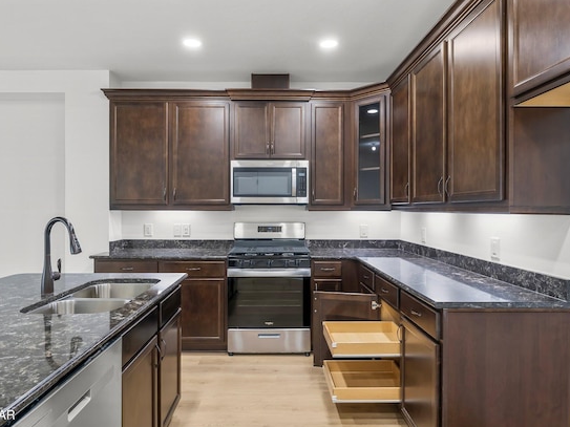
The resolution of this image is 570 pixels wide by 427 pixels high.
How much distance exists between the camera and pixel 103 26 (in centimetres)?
276

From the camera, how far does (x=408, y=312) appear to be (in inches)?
83.7

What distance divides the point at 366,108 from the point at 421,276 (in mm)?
1841

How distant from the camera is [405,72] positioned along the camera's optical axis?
295 centimetres

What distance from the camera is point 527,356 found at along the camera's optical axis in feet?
5.60

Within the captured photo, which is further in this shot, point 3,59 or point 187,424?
point 3,59

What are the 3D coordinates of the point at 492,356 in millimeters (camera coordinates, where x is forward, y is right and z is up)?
(1718, 941, -647)

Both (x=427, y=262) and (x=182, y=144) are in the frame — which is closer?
(x=427, y=262)

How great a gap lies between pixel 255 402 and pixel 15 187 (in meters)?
3.32

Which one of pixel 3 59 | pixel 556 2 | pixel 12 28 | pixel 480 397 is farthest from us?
pixel 3 59

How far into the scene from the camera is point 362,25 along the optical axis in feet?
9.17

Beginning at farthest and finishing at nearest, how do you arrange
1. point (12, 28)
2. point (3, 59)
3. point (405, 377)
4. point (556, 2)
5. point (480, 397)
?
1. point (3, 59)
2. point (12, 28)
3. point (405, 377)
4. point (480, 397)
5. point (556, 2)

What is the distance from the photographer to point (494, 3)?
5.85 ft

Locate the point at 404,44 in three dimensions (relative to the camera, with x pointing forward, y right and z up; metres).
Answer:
(3.15, 1.00, 1.42)

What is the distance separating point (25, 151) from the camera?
12.6 feet

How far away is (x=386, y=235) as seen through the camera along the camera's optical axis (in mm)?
4015

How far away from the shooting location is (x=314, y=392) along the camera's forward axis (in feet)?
8.86

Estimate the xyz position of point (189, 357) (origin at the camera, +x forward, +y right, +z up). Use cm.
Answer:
(331, -85, -128)

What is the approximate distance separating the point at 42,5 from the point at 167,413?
2.74 m

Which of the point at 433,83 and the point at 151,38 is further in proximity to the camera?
the point at 151,38

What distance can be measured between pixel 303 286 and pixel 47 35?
2.96 metres

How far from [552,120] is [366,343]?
4.88 ft

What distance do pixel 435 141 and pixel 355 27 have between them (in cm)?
110
